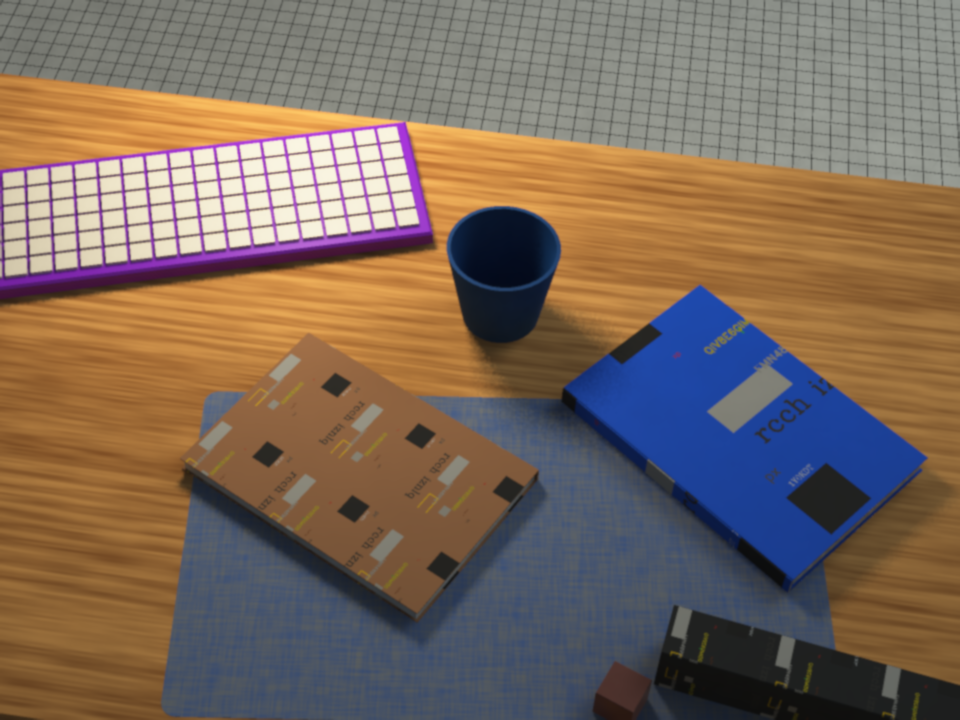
For the keyboard at (x=208, y=209) versus the cube at (x=621, y=694), the deeper object is the keyboard.
As far as I can tell, the cup at (x=502, y=262) is 1244 millimeters from the camera.
The spot at (x=615, y=395) and the cup at (x=502, y=262) are 146 millimeters apart.
In this image, the depth of the book at (x=361, y=474) is roughly 1133 millimeters.
As the crow flies, the spot at (x=833, y=647) to the spot at (x=657, y=395) is 222 millimeters.
In the comparison between the spot at (x=210, y=471) and the spot at (x=107, y=9), the closer to the camera is the spot at (x=210, y=471).
